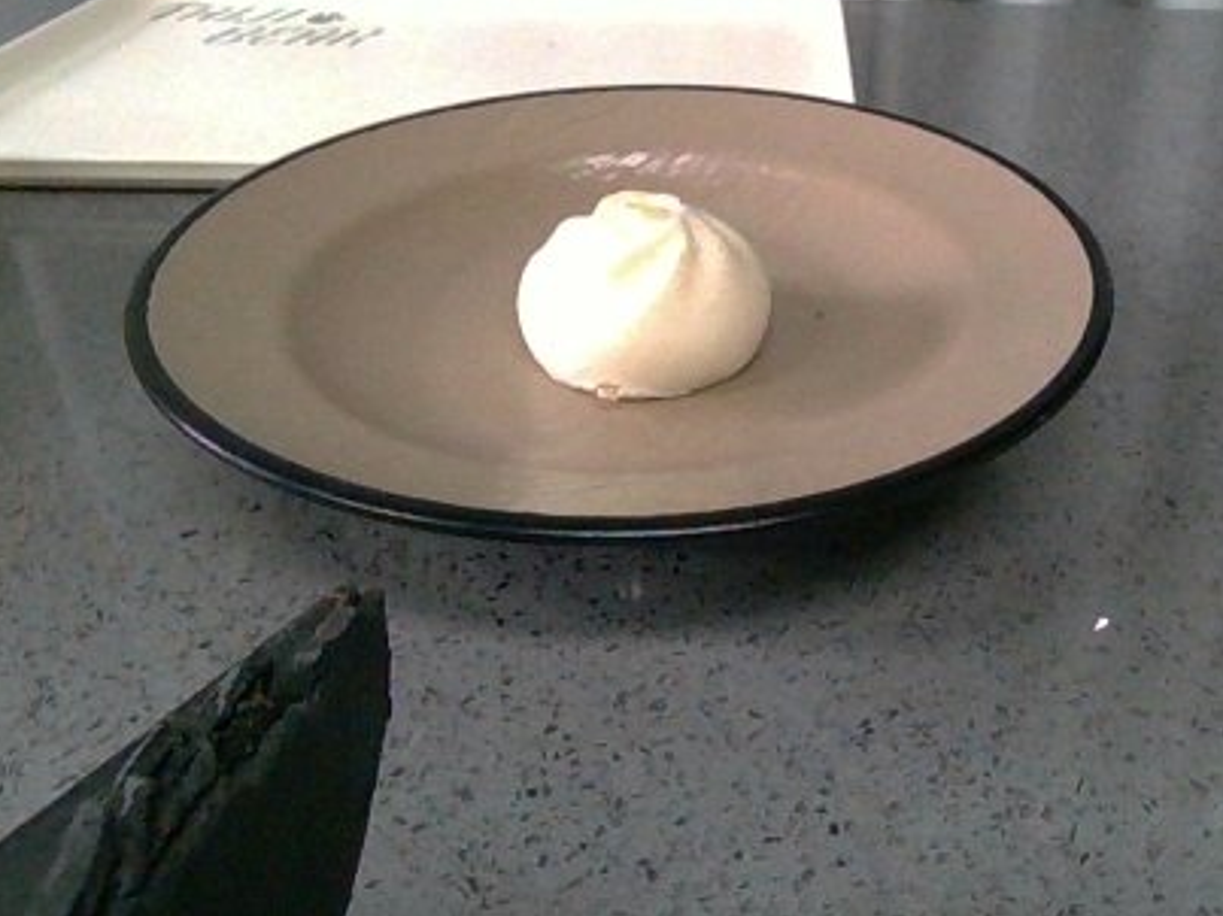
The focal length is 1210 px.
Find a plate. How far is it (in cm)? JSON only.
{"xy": [323, 332], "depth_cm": 28.7}
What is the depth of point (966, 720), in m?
0.224
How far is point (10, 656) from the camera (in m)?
0.235
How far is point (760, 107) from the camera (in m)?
0.373
